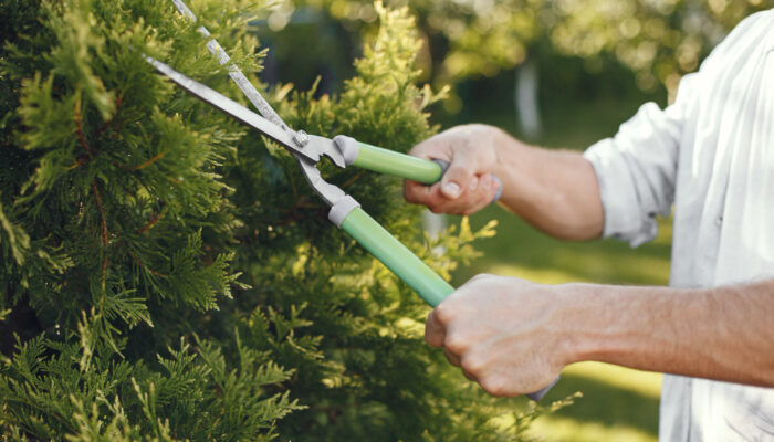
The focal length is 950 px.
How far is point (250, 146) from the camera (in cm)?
108.5
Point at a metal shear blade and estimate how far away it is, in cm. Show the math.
Pixel: (257, 120)
Edges: (146, 59), (343, 167)
Size in the image = √((343 - 146)² + (167 - 59)²) = 225 px
True size ≈ 22.0 cm
Depth = focal length · true size / size in the image = 950 · 22.0 / 225 = 92.9 cm
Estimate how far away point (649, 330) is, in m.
0.886
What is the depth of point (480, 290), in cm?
90.2
